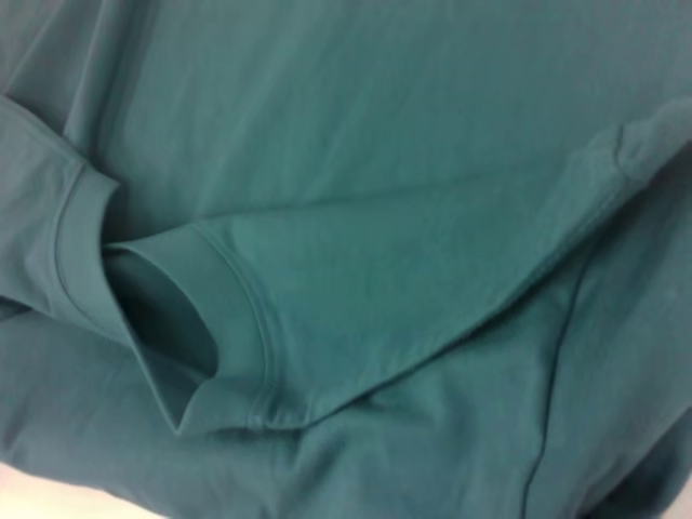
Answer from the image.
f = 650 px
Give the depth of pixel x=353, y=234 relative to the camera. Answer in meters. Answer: From where the picture was taken, pixel x=353, y=234 is about 0.255 m away.
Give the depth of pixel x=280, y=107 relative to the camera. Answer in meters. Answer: From where the picture was taken, pixel x=280, y=107 is about 0.296 m away.
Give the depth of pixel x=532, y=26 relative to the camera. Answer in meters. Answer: From where the picture was taken, pixel x=532, y=26 is about 0.240 m away.
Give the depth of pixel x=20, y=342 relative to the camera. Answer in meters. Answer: From where the picture was taken, pixel x=20, y=342 is about 0.333 m away.
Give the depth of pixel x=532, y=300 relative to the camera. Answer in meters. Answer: From where the picture was taken, pixel x=532, y=300 is about 0.204 m away.
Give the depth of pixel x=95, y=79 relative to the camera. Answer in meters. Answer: From where the picture was taken, pixel x=95, y=79 is about 0.369 m away.
